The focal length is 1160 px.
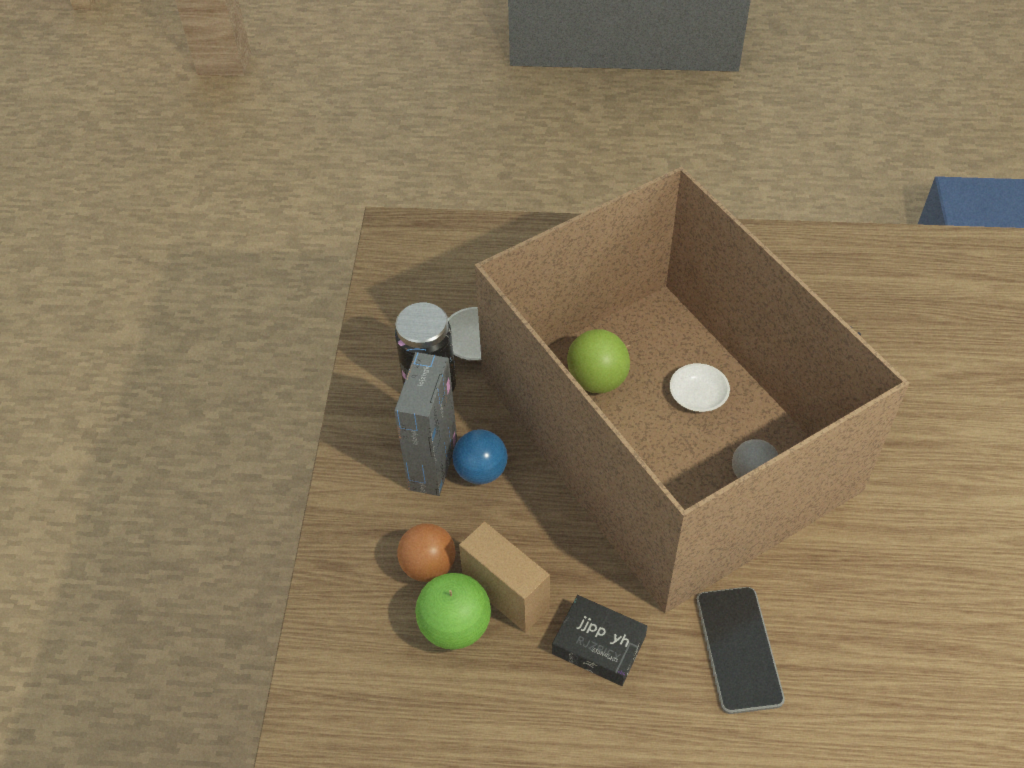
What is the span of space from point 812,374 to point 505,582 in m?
0.449

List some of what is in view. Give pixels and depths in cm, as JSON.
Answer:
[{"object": "bowl", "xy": [699, 387], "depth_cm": 150.2}, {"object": "phone", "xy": [739, 650], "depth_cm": 128.5}]

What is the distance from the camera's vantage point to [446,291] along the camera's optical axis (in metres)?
1.619

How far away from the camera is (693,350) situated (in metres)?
1.544

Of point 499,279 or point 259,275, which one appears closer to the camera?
point 499,279

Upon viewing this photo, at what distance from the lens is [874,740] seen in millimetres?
1230

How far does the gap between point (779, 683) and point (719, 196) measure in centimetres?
179.7

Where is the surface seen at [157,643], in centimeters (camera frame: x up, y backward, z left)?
(-48.9, -218.7, 66.7)

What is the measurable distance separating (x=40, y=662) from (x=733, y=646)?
1.448m

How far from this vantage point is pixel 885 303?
1.589m

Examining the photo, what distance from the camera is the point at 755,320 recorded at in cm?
144.5

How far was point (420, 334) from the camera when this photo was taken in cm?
140.5

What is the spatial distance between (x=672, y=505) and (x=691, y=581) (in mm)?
174

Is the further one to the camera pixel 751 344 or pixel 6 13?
pixel 6 13

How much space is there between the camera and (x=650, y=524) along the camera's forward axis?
1.235 meters

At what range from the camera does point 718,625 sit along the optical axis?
4.275ft

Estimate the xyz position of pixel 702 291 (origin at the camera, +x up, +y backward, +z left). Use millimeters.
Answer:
(122, -1529, -251)

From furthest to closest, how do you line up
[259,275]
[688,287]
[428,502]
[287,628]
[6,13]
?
[6,13], [259,275], [688,287], [428,502], [287,628]
